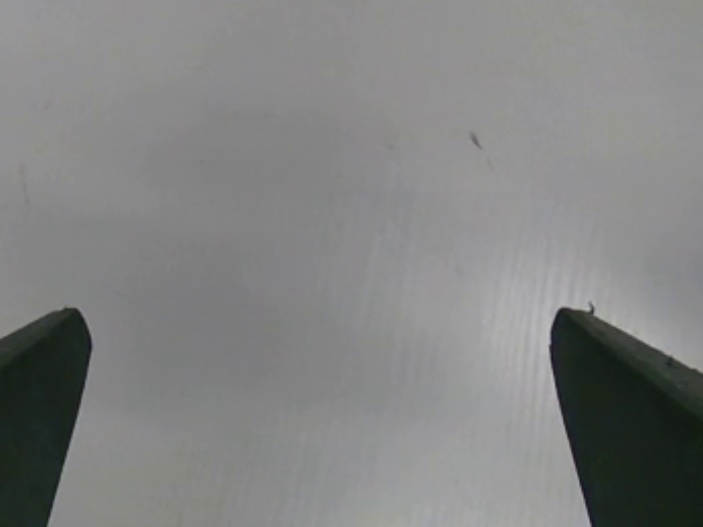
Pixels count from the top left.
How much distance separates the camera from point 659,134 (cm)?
30.9 centimetres

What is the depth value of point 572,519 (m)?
0.311 metres

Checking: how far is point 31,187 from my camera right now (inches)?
12.7 inches

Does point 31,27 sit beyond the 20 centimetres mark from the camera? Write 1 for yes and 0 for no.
1

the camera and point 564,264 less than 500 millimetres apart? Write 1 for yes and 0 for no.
1

